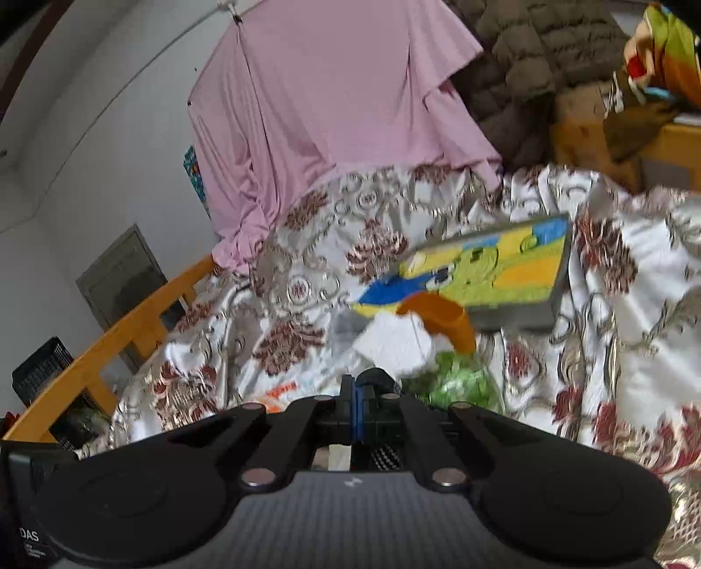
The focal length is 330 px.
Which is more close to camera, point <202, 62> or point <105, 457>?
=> Point <105, 457>.
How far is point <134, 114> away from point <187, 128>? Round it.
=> 41cm.
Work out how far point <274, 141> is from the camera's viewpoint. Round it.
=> 112cm.
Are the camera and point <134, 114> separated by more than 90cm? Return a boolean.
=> True
